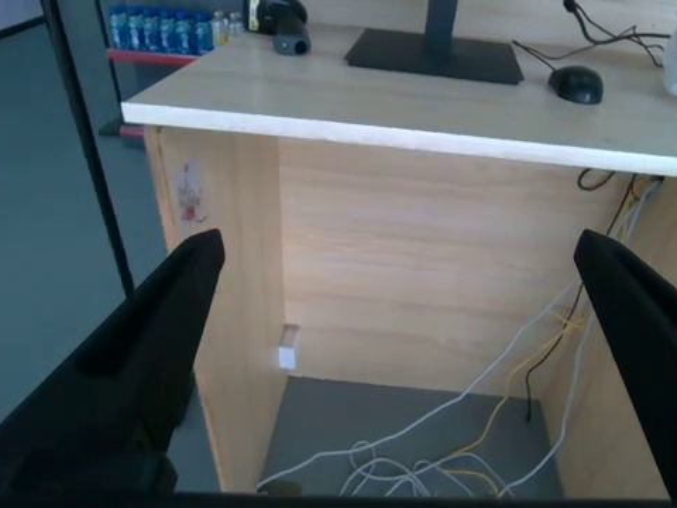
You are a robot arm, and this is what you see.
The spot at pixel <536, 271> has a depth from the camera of 103.4 centimeters.
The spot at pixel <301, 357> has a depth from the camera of 129.9 centimeters.
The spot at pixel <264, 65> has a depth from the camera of 56.9 centimeters.
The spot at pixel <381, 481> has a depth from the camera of 110.3 centimeters.
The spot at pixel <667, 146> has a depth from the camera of 40.9 centimeters.
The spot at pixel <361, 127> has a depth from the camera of 40.2 centimeters.
